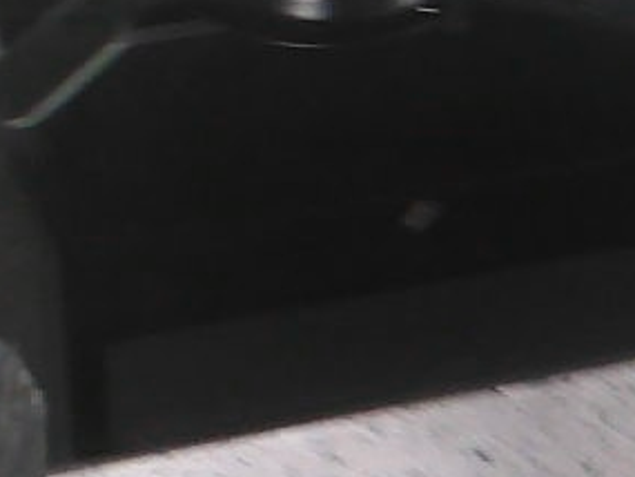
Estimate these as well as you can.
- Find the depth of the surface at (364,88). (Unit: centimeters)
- 28.8 centimetres
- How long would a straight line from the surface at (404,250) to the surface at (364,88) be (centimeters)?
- 4.9 centimetres
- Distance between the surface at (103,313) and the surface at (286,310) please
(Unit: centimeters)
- 4.3 centimetres
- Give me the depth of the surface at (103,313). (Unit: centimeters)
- 26.2 centimetres
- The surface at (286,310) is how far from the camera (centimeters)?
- 26.1 centimetres
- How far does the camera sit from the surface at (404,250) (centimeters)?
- 26.6 centimetres
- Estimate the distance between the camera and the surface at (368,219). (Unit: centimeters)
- 27.0 centimetres
